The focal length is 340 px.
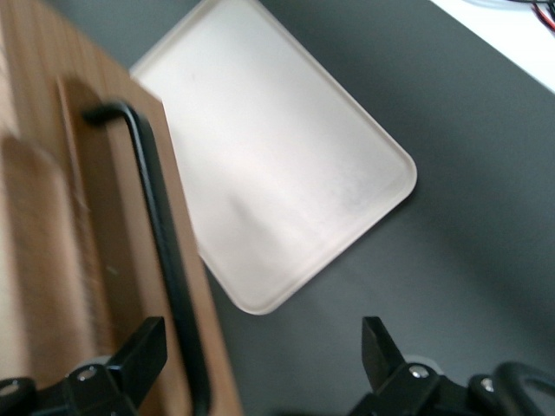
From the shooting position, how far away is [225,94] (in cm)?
46.0

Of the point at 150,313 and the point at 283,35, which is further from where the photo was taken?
the point at 283,35

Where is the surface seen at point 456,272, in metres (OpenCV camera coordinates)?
(0.198, 0.073, 0.376)

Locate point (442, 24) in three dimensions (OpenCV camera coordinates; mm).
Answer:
(198, -226, 406)

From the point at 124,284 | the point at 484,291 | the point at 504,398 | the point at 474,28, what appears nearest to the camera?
the point at 504,398

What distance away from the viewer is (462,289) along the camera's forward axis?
373 mm

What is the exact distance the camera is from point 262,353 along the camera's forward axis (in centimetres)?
41.5

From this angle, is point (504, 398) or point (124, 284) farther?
point (124, 284)

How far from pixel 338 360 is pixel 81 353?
0.315 meters

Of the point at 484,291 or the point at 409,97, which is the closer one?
the point at 484,291

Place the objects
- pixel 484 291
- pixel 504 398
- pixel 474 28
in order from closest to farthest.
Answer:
pixel 504 398 < pixel 484 291 < pixel 474 28

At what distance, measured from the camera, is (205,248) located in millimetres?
443

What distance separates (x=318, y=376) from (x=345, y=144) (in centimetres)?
28.4

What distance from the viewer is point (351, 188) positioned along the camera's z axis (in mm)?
409

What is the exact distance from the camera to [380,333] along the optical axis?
0.401 feet

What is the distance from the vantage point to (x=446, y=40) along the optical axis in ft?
1.321

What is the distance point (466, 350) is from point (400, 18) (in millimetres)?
405

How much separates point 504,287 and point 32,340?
41.7 centimetres

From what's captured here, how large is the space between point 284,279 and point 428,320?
0.172 metres

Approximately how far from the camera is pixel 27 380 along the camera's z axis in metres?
0.096

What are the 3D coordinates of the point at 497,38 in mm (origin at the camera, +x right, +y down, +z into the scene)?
(255, -201, 390)

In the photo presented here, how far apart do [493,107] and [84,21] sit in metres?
0.613

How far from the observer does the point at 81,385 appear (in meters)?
0.093
